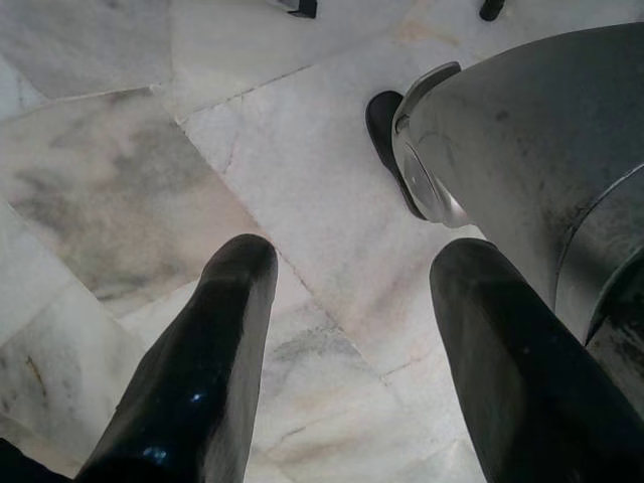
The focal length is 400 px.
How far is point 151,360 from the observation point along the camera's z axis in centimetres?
6.1

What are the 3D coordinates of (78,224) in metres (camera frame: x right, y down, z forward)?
(-0.368, -0.026, 0.604)

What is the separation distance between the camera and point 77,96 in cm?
55.2

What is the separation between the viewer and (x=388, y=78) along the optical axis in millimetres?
542

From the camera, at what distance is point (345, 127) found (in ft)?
1.837

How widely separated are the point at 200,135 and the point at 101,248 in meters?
0.235

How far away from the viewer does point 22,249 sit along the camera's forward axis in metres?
0.618

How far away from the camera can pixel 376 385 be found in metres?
0.667

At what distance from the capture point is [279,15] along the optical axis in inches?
20.46

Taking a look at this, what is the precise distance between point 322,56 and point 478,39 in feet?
0.671

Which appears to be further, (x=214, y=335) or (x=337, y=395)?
(x=337, y=395)

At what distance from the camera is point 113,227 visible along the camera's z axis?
604 millimetres

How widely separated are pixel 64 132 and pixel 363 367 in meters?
0.569

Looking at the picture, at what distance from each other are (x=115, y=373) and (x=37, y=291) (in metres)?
0.181

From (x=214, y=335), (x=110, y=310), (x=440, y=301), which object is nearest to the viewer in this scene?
(x=214, y=335)

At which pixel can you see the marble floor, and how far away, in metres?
(121, 192), 0.589 metres

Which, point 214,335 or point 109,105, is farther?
point 109,105

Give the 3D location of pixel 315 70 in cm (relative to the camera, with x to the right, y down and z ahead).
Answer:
(-1.1, -22.9, 54.0)
